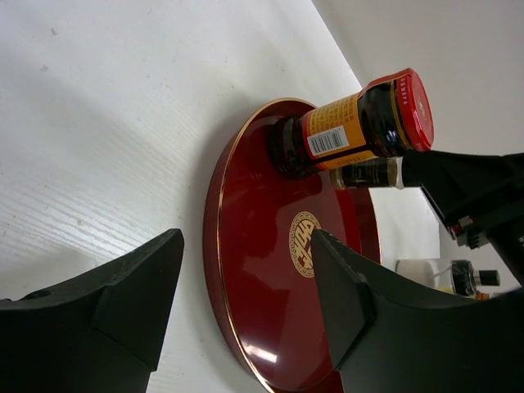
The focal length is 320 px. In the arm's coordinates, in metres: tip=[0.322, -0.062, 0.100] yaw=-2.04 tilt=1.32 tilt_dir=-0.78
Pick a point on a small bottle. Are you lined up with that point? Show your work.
Small bottle: at (385, 120)
Going straight down, the gripper lands at: (144, 252)
Error right in the picture ≈ 0.113 m
Error up in the picture ≈ 0.099 m
Picture right, in the arm's axes = (cos(yaw), sin(yaw)) = (cos(-2.04), sin(-2.04)) = (-0.452, -0.892)
Picture up, in the arm's axes = (-sin(yaw), cos(yaw)) = (0.892, -0.452)
Move = error right × picture right + error up × picture up = 0.113 × (-0.452, -0.892) + 0.099 × (0.892, -0.452) = (0.037, -0.146) m
Goal = tip + move = (0.322, -0.062) + (0.037, -0.146) = (0.359, -0.208) m
Length of the move = √(0.037² + (-0.146)²) = 0.151 m
Lined up (within 0.02 m)? 0.151 ≥ 0.02, so no
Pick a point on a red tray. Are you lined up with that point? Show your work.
Red tray: at (263, 214)
Going straight down, the gripper lands at: (144, 252)
Error right in the picture ≈ 0.112 m
Error up in the picture ≈ 0.045 m
Picture right, in the arm's axes = (cos(yaw), sin(yaw)) = (cos(-2.04), sin(-2.04)) = (-0.452, -0.892)
Picture up, in the arm's axes = (-sin(yaw), cos(yaw)) = (0.892, -0.452)
Move = error right × picture right + error up × picture up = 0.112 × (-0.452, -0.892) + 0.045 × (0.892, -0.452) = (-0.010, -0.120) m
Goal = tip + move = (0.322, -0.062) + (-0.010, -0.120) = (0.312, -0.182) m
Length of the move = √((-0.010)² + (-0.120)²) = 0.120 m
Lined up (within 0.02 m)? 0.120 ≥ 0.02, so no
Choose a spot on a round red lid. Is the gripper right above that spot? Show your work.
Round red lid: at (413, 102)
Going straight down, the gripper lands at: (144, 252)
Error right in the picture ≈ 0.115 m
Error up in the picture ≈ 0.107 m
Picture right, in the arm's axes = (cos(yaw), sin(yaw)) = (cos(-2.04), sin(-2.04)) = (-0.452, -0.892)
Picture up, in the arm's axes = (-sin(yaw), cos(yaw)) = (0.892, -0.452)
Move = error right × picture right + error up × picture up = 0.115 × (-0.452, -0.892) + 0.107 × (0.892, -0.452) = (0.043, -0.151) m
Goal = tip + move = (0.322, -0.062) + (0.043, -0.151) = (0.365, -0.213) m
Length of the move = √(0.043² + (-0.151)²) = 0.157 m
Lined up (within 0.02 m)? 0.157 ≥ 0.02, so no
